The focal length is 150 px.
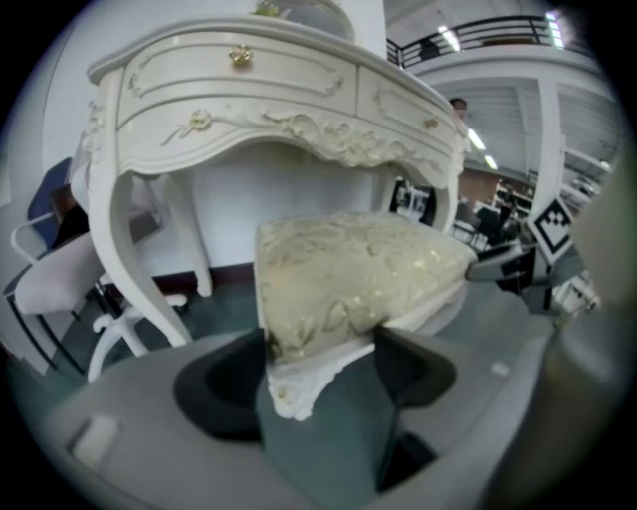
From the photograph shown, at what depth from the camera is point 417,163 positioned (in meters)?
0.29

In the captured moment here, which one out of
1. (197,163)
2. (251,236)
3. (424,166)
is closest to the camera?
(197,163)

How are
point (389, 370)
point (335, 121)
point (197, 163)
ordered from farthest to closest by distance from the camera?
point (335, 121) → point (197, 163) → point (389, 370)

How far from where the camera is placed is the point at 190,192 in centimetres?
44.6

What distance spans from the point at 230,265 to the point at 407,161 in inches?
31.10

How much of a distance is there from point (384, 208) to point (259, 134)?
71.6 centimetres

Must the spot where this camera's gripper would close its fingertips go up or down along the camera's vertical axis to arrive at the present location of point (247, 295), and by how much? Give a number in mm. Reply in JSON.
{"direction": "down", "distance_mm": 124}

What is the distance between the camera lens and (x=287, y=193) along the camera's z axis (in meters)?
0.60

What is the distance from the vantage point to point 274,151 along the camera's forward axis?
485mm

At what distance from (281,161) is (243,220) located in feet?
0.95

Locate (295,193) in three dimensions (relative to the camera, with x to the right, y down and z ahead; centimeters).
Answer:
(-10.5, -27.2, 61.7)

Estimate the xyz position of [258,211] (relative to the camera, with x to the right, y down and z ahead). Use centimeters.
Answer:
(-26.1, -19.2, 60.0)

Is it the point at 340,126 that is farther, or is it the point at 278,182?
the point at 278,182

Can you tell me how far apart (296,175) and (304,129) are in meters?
0.42

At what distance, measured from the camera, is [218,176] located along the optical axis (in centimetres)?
46.7

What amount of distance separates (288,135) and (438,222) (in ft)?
1.86

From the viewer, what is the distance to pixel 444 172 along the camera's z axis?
1.054 ft

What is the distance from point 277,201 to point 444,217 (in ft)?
2.17

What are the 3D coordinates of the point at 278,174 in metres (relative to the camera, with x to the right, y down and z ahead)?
(-0.166, -0.329, 0.549)

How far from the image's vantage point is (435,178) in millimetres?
324

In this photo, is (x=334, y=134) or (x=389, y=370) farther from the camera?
(x=334, y=134)

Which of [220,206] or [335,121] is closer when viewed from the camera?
[335,121]

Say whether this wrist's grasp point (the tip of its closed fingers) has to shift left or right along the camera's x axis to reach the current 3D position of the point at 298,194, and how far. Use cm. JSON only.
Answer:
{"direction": "left", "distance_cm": 10.1}

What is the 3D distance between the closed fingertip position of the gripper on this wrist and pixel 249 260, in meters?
0.69

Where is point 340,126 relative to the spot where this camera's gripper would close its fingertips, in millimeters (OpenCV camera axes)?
(28, -275, 96)

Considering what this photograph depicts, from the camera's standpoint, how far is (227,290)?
649 millimetres

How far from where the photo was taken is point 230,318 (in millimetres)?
523
